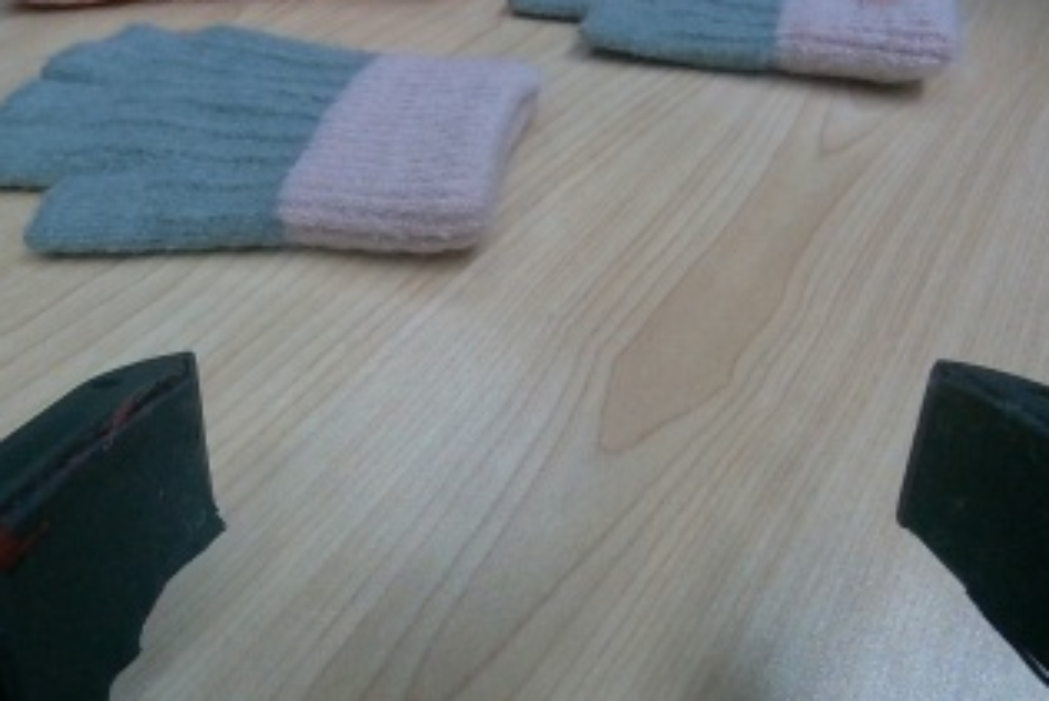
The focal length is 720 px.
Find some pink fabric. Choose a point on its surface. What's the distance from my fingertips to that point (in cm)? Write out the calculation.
Where the fingertips would meet: pixel (549, 407), depth ≈ 11.4 cm
Pink fabric: pixel (868, 28), depth ≈ 22.5 cm
Ahead = object depth − fingertip depth = 22.5 − 11.4 = 11.1 cm
Right of the fingertips ≈ 11.0 cm
Down from the fingertips ≈ -11.2 cm
Distance = √(ahead² + right² + down²) = √(11.1² + 11.0² + (-11.2)²) = 19.2 cm
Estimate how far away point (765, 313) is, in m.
0.167
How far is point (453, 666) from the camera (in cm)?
11.4
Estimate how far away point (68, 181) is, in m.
0.190
